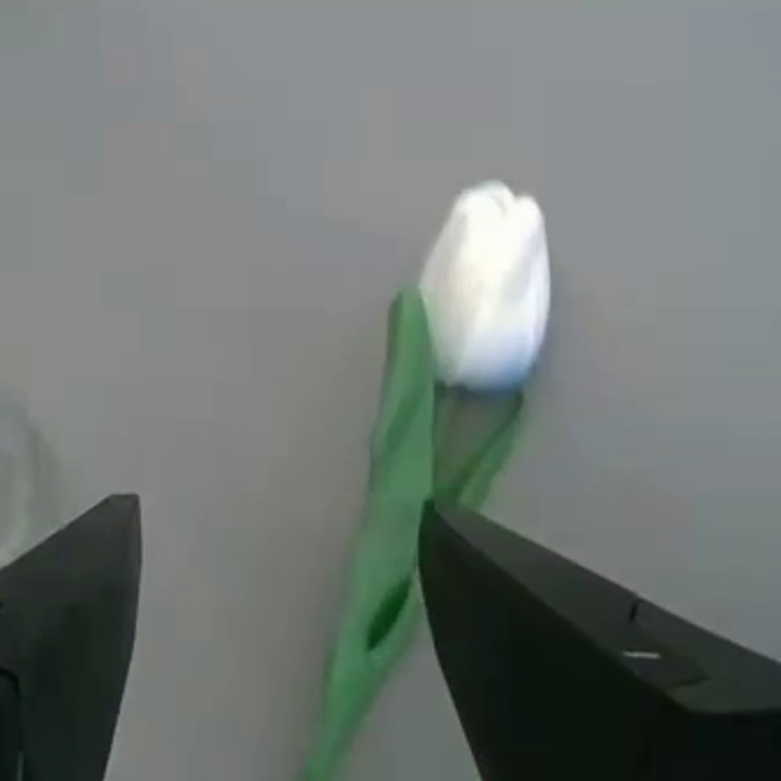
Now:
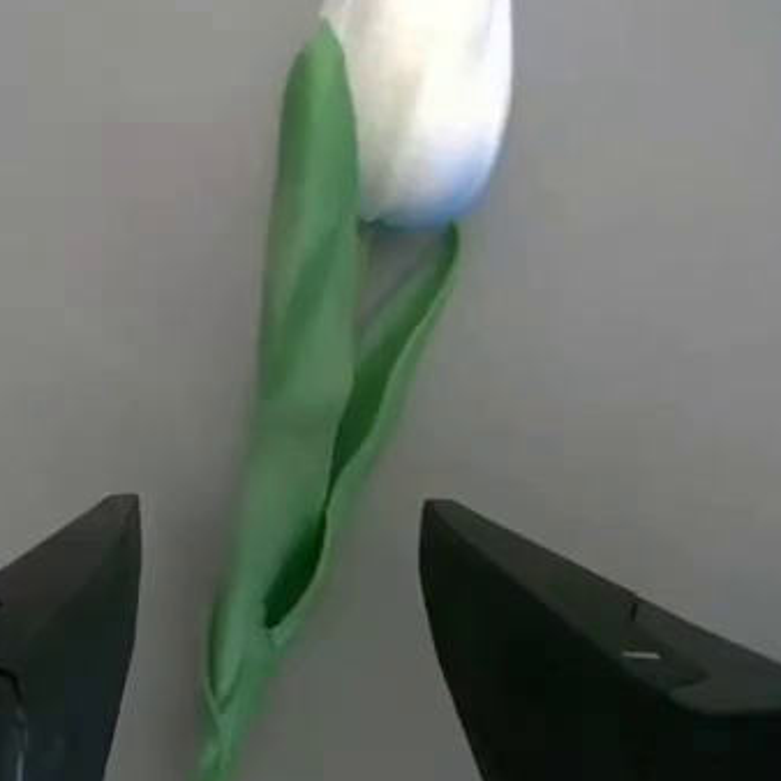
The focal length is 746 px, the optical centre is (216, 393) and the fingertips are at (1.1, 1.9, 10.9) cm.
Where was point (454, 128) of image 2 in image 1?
[502, 334]
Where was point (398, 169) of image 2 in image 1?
[464, 357]
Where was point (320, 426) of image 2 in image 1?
[408, 509]
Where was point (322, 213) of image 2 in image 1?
[408, 377]
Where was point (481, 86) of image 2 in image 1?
[522, 312]
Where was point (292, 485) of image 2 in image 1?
[392, 555]
